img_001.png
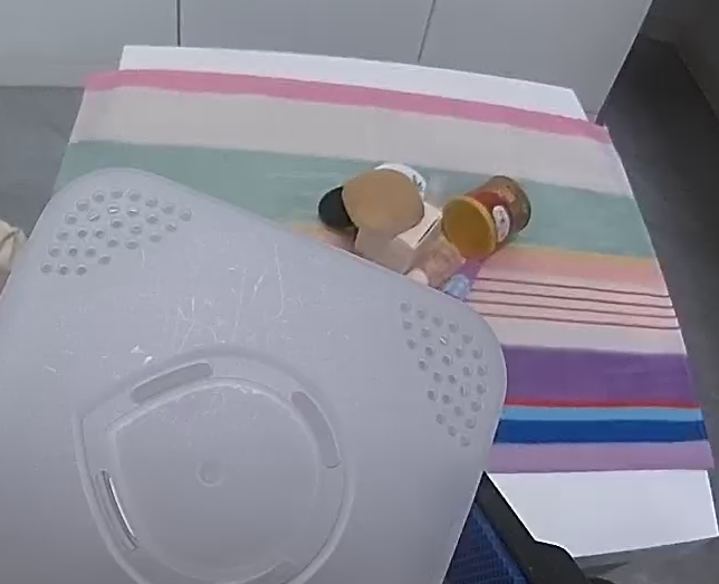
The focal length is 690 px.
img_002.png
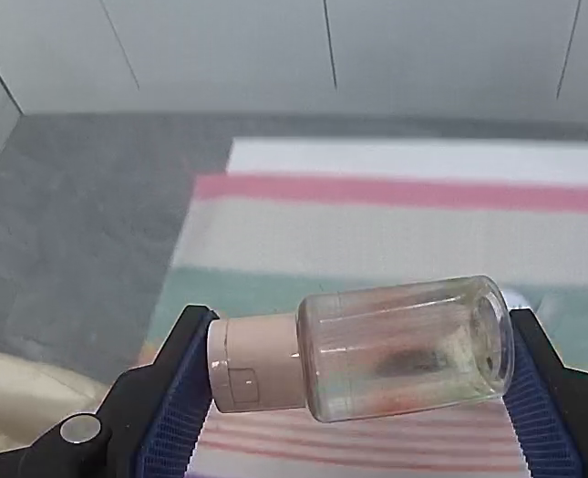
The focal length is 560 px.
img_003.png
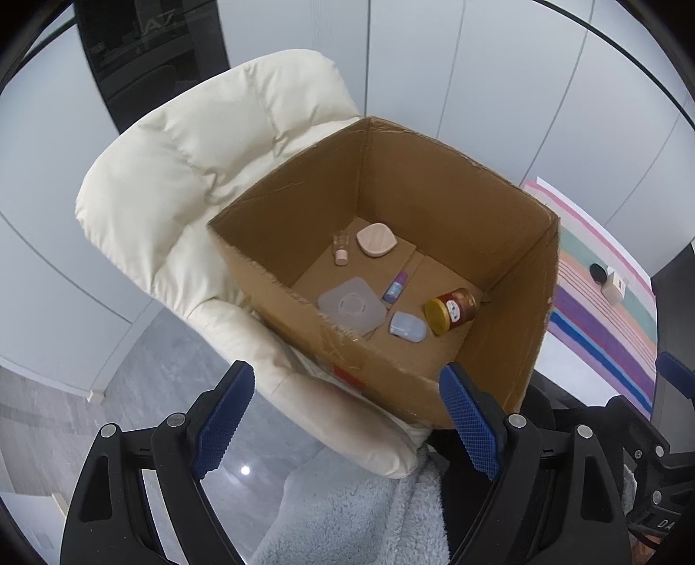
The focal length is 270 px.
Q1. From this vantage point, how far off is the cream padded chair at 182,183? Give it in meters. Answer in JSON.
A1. {"answer_m": 0.290}

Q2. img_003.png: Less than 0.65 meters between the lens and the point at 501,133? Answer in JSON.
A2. {"answer": false}

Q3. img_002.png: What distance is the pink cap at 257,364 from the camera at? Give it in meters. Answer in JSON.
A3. {"answer_m": 0.116}

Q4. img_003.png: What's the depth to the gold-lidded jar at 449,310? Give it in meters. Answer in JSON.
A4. {"answer_m": 0.356}

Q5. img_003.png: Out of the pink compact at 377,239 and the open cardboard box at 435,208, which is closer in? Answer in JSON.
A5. {"answer": "open cardboard box"}

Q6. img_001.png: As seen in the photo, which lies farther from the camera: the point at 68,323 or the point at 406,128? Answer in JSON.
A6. {"answer": "point at 406,128"}

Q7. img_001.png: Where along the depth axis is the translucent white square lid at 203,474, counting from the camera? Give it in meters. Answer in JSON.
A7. {"answer_m": 0.092}

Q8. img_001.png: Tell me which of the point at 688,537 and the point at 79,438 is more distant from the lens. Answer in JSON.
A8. {"answer": "point at 688,537"}

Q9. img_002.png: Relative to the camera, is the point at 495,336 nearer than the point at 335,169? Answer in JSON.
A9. {"answer": true}

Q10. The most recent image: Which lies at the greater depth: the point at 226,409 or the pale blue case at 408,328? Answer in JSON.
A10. {"answer": "pale blue case at 408,328"}

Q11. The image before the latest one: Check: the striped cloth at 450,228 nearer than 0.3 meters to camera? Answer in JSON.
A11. {"answer": false}

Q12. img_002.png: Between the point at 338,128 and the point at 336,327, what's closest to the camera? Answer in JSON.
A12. {"answer": "point at 336,327"}

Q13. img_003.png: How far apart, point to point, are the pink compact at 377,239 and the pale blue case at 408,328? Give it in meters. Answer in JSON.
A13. {"answer_m": 0.165}

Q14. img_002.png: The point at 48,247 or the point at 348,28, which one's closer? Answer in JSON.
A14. {"answer": "point at 348,28"}

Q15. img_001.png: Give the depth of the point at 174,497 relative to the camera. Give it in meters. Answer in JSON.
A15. {"answer_m": 0.091}

